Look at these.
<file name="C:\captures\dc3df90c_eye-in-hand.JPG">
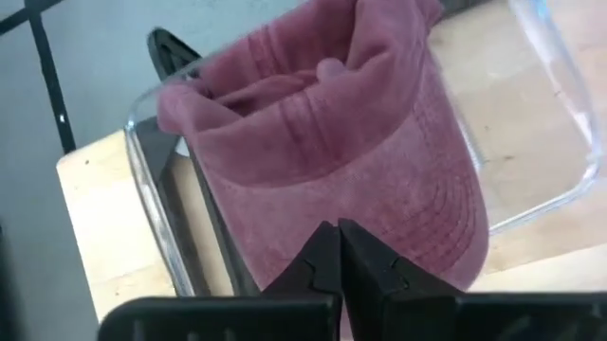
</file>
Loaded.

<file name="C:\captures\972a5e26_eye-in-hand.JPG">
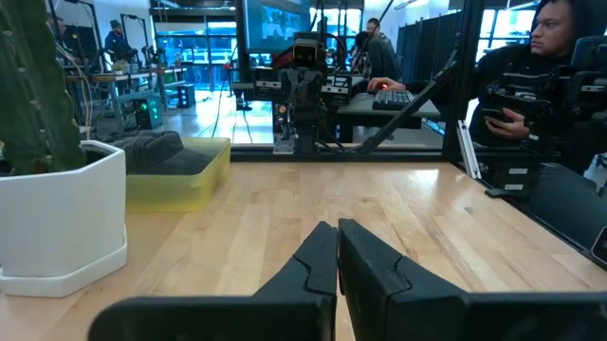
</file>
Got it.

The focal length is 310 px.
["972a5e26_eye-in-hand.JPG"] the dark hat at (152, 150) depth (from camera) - 0.53 m
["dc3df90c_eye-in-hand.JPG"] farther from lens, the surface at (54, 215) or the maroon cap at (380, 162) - the surface at (54, 215)
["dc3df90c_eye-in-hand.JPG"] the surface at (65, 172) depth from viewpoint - 0.34 m
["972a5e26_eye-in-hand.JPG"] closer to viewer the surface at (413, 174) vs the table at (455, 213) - the table at (455, 213)
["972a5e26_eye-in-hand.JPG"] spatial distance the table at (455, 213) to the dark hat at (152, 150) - 0.53 m
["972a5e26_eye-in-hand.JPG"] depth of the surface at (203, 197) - 0.51 m
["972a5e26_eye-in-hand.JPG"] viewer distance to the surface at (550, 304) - 0.03 m
